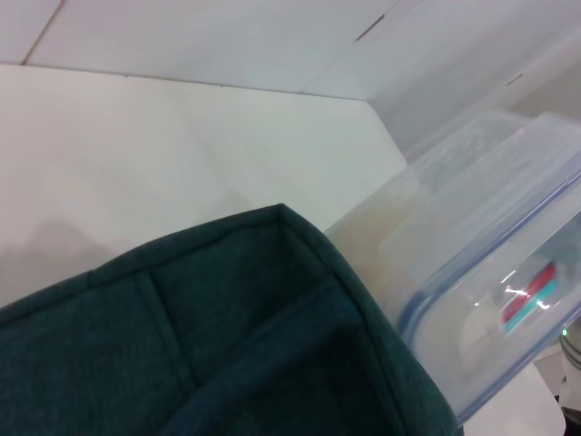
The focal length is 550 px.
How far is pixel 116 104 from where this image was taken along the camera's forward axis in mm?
474

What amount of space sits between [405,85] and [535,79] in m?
0.59

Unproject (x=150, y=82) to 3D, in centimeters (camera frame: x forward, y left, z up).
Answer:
(52.0, 12.6, 13.0)

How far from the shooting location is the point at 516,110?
4.815 feet

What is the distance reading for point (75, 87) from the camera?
0.45 meters

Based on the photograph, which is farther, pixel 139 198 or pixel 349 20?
pixel 349 20

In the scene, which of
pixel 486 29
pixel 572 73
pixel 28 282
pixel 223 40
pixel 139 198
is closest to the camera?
pixel 28 282

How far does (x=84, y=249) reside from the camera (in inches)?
14.95

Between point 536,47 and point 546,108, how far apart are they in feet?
1.36

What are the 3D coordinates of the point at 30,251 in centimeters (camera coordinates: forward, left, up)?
(35.1, 16.0, -1.9)

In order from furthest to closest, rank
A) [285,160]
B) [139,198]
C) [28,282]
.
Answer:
[285,160], [139,198], [28,282]

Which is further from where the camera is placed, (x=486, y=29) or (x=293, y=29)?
(x=486, y=29)

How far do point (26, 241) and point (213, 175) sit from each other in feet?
0.66

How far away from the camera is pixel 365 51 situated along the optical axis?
2.292 feet

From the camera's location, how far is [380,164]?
80.0 cm

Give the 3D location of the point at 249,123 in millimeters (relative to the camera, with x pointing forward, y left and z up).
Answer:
(608, 39, 108)

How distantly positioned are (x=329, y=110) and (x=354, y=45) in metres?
0.12

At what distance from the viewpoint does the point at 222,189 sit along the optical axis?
0.52 meters

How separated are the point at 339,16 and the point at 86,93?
0.907 feet

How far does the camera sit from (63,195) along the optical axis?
389 millimetres

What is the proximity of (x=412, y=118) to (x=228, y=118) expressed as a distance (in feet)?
2.03

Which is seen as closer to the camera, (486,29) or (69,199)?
(69,199)

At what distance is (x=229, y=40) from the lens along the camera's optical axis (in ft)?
1.72
